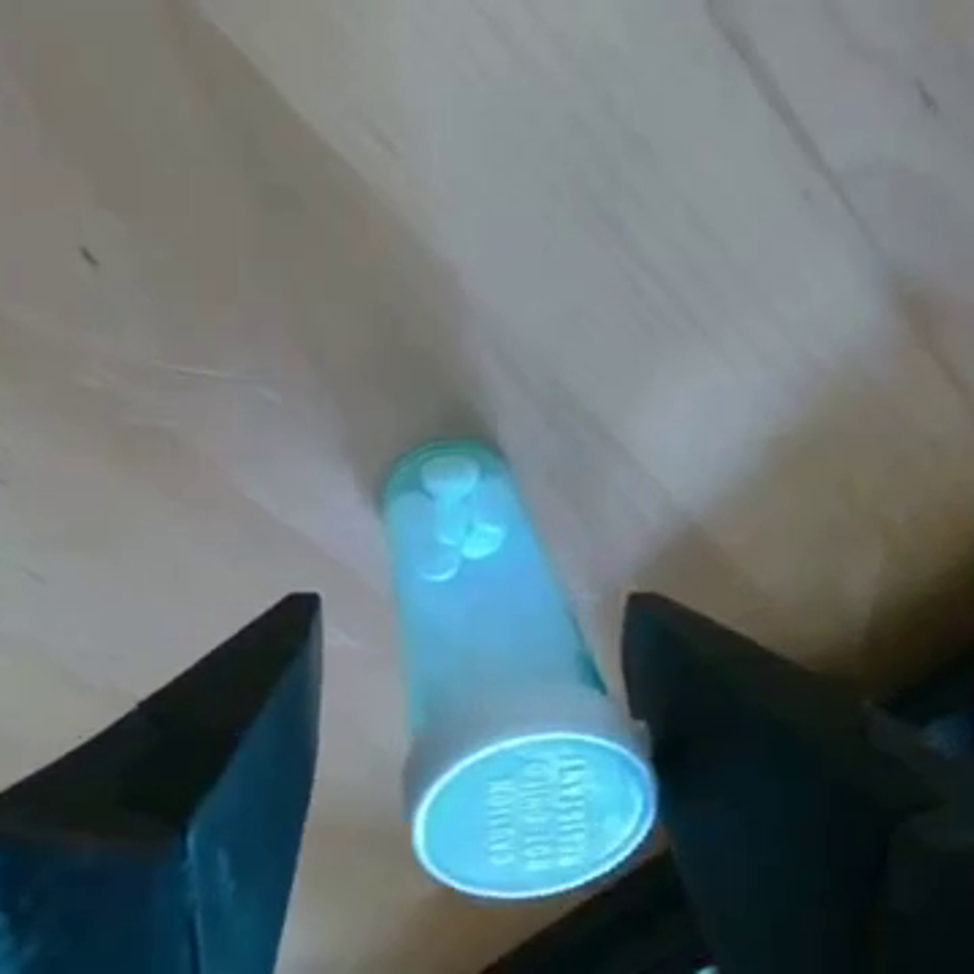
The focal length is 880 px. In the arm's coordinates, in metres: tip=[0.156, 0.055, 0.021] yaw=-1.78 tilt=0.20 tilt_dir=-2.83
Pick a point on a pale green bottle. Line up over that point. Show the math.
Pale green bottle: at (493, 664)
Spot straight below the gripper: (495, 626)
Error right in the picture: about -0.002 m
Error up in the picture: about 0.002 m
Picture right, in the arm's axes = (cos(yaw), sin(yaw)) = (cos(-1.78), sin(-1.78)) = (-0.208, -0.978)
Picture up, in the arm's axes = (-sin(yaw), cos(yaw)) = (0.978, -0.208)
Move = error right * picture right + error up * picture up = -0.002 * (-0.208, -0.978) + 0.002 * (0.978, -0.208) = (0.002, 0.002) m
Target = tip + move = (0.156, 0.055) + (0.002, 0.002) = (0.158, 0.057) m
Distance to move = sqrt(0.002^2 + 0.002^2) = 0.003 m
Lined up before moving (within 0.02 m)? 0.003 < 0.02, so yes
